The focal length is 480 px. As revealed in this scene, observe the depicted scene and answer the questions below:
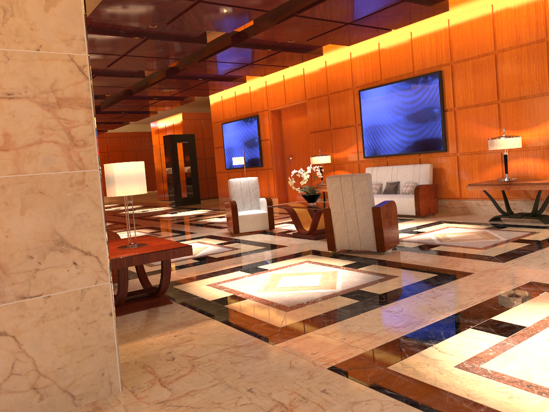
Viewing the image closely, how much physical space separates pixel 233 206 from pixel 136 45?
311 cm

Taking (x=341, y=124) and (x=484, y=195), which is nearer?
(x=484, y=195)

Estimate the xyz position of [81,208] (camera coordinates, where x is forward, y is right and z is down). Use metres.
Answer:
(2.43, -0.99, 0.11)

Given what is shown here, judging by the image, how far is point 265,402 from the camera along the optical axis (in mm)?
2306

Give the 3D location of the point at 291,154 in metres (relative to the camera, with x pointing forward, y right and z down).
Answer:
(12.82, 0.47, -0.88)

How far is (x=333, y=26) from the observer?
7630 millimetres

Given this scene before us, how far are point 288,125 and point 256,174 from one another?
175cm

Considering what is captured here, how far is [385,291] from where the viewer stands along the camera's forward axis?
4.02 meters

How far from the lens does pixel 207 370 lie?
2728 millimetres

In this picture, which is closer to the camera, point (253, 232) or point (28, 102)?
point (28, 102)

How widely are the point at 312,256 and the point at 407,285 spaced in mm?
1769

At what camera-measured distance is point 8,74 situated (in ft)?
7.38

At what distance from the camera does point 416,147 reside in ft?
29.6

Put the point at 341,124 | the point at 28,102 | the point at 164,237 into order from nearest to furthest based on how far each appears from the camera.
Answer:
the point at 28,102
the point at 164,237
the point at 341,124

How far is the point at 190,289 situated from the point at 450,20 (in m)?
6.63

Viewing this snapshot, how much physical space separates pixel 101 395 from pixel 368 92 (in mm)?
8502

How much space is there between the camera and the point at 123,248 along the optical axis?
4031 mm

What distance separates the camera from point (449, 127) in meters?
8.50

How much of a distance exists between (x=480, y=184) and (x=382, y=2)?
3068mm

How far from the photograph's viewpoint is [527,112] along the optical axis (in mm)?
7369

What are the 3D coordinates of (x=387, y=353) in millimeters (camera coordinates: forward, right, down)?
(2757, 658, 964)

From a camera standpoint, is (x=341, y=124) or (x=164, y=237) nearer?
(x=164, y=237)

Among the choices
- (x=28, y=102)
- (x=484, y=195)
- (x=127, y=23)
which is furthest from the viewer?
(x=484, y=195)
